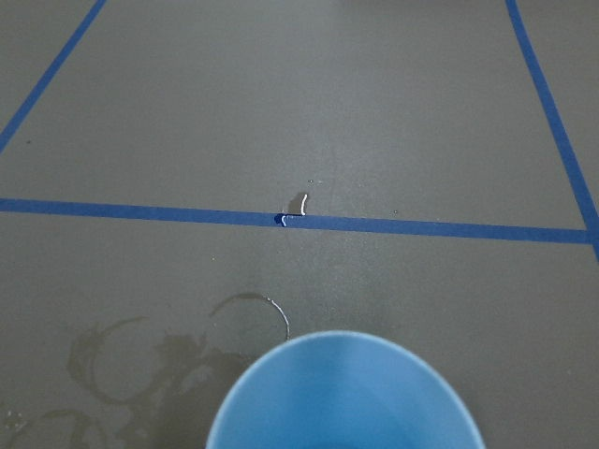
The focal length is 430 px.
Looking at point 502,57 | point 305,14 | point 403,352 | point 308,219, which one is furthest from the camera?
point 305,14

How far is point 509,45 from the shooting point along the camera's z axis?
37.2cm

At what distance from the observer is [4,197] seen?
280mm

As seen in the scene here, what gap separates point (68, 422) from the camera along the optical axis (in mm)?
202

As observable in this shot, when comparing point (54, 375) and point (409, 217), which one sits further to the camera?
point (409, 217)

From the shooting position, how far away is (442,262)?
0.818 ft

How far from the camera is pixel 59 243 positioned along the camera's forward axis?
0.259m

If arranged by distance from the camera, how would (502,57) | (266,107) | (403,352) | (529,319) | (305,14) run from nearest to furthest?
(403,352), (529,319), (266,107), (502,57), (305,14)

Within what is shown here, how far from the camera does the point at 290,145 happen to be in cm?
30.5

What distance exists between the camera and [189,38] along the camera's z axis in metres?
0.381

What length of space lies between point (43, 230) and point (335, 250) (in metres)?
0.179

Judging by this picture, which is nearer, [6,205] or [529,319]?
[529,319]

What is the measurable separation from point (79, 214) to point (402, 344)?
209 millimetres

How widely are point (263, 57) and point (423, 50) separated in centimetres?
13.6

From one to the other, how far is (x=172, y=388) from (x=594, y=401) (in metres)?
0.203

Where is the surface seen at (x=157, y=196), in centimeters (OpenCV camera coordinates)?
(-9.2, -1.7, 27.9)

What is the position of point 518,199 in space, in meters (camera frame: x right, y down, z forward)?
(0.139, -0.015, 0.275)

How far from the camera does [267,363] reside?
0.513ft

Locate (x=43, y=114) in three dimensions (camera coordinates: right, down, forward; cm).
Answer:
(-19.4, -8.2, 32.6)

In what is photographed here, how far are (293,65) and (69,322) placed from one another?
0.252m

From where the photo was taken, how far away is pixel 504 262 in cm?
24.9

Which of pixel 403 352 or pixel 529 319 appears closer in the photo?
pixel 403 352

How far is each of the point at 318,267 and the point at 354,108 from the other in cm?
14.1
